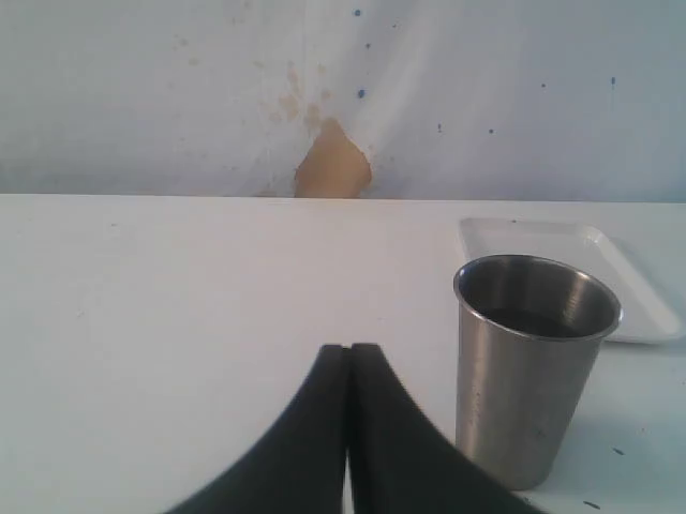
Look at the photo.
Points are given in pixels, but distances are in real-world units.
As the crow flies, the point at (162, 460) to the point at (508, 468) is 21 cm.
The actual distance between the point at (168, 56) and the point at (139, 350) is close to 42 cm.
As far as I can tell, the point at (139, 350) is 43 cm from the camera.
The depth of the point at (168, 56) exceeds that of the point at (162, 460) by 35 cm.
